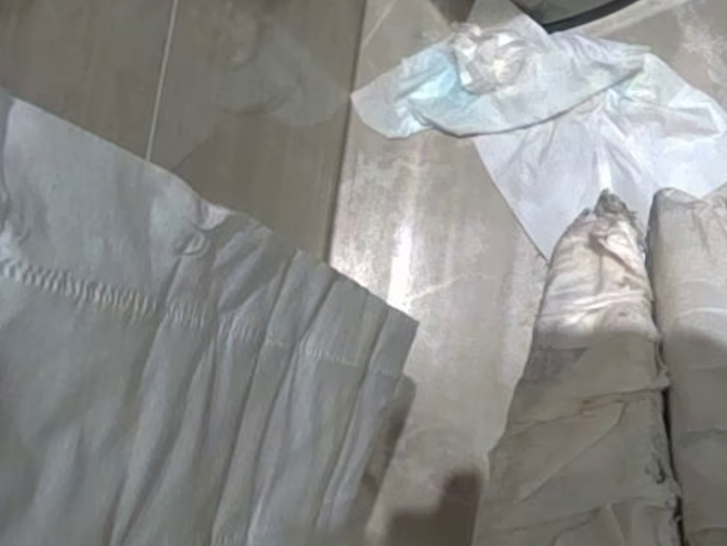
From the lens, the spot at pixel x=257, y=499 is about 0.27 metres away.
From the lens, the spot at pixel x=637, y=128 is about 0.63 metres away.
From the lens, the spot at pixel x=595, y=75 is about 0.64 metres away.
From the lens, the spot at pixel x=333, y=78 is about 0.65 metres away.
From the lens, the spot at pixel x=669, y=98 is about 0.64 metres away.
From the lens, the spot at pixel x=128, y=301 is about 0.18 metres away.
